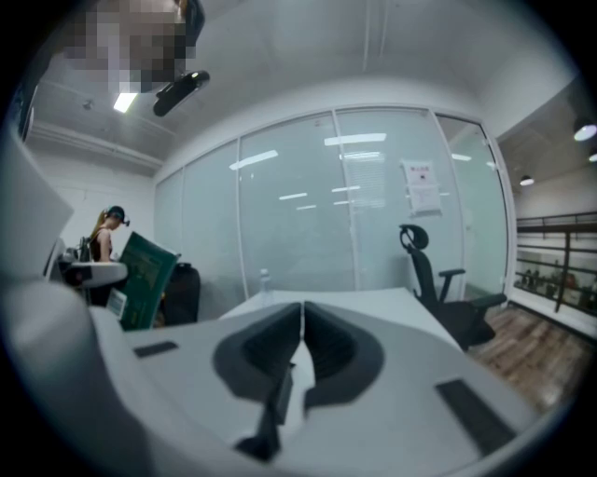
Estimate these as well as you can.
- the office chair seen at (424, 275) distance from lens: 58.5 cm.
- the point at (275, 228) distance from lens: 126.3 cm.
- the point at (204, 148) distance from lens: 157.2 cm.
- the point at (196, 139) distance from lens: 164.2 cm.
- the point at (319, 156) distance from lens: 115.9 cm.
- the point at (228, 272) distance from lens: 141.3 cm.
